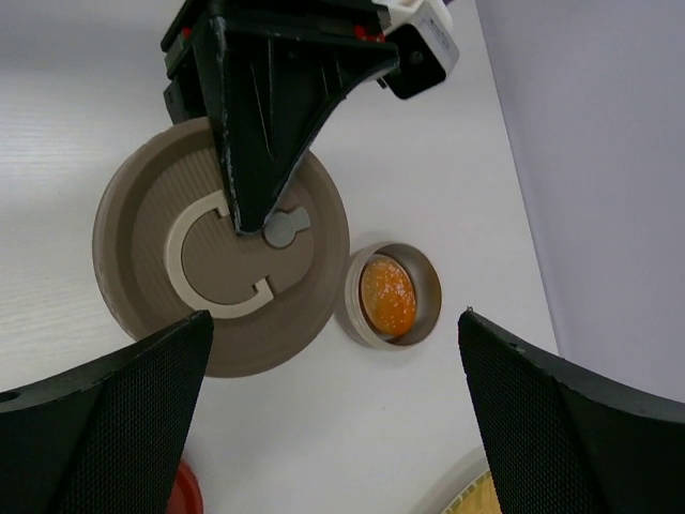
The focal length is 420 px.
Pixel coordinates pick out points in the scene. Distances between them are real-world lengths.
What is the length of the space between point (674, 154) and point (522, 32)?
27.3 centimetres

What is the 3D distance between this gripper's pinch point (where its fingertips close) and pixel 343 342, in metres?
0.31

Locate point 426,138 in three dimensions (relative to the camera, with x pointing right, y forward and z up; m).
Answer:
(0.111, 0.555, 0.162)

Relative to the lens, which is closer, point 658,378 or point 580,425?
point 580,425

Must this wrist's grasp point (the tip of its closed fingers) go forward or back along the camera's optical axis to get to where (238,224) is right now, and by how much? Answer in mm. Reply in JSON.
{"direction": "forward", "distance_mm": 24}

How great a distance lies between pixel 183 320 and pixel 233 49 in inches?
4.09

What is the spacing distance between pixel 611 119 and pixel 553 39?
0.14 m

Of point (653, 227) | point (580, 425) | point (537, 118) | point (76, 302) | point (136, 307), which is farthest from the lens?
point (537, 118)

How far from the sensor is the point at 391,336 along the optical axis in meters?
0.45

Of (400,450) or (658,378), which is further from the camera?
(658,378)

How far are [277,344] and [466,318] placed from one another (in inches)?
3.79

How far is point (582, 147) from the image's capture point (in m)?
0.55

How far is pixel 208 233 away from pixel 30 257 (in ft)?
0.82

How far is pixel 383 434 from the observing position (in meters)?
0.46

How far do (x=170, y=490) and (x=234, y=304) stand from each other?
85 millimetres

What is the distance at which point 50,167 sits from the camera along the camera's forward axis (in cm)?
35.1

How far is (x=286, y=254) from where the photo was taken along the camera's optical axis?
20.1cm

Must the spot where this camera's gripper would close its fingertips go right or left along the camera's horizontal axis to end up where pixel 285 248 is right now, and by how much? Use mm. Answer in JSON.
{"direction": "left", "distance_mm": 24}

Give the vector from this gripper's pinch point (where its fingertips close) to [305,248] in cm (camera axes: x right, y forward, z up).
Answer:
(-1.4, 5.8, 2.6)

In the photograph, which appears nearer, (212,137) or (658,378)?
(212,137)

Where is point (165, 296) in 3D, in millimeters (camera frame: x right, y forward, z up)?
(-72, 171, -14)

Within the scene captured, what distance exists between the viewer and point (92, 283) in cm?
35.3

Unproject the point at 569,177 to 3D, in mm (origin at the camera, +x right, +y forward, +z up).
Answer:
(315, 575, 115)

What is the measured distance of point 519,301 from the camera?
59.3 centimetres

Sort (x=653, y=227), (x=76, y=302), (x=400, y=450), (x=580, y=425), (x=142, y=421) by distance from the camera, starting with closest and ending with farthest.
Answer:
(x=580, y=425) → (x=142, y=421) → (x=76, y=302) → (x=400, y=450) → (x=653, y=227)

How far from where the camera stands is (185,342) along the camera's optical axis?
123 millimetres

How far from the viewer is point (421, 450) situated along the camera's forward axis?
479mm
